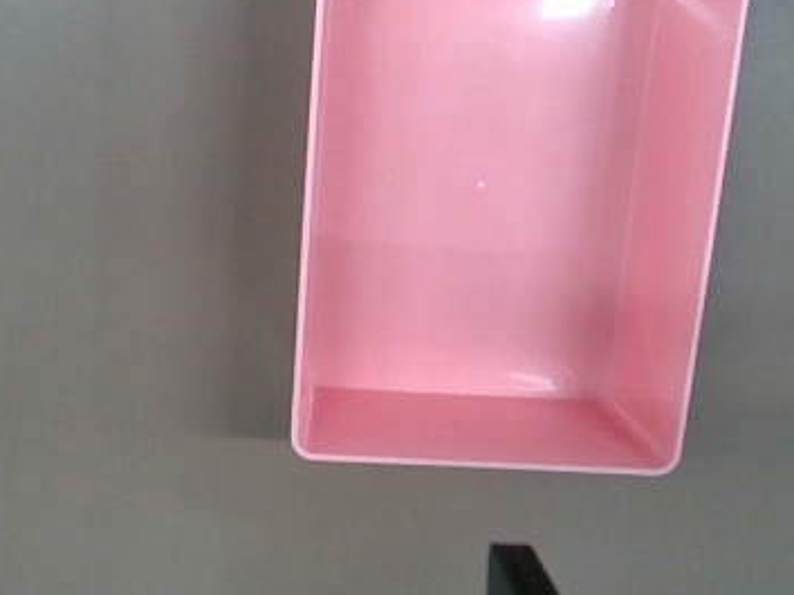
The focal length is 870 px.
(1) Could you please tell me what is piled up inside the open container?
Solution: Nothing is piled up inside it; the container looks empty.
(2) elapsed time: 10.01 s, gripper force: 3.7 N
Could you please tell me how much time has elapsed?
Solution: 10.01 s
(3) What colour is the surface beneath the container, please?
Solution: Grey.
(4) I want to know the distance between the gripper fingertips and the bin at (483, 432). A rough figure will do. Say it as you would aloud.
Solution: forty-three centimetres
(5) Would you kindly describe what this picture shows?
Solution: An empty pink plastic container sits on a plain grey surface, with a dark object, likely part of the gripper, poking in at the bottom edge.
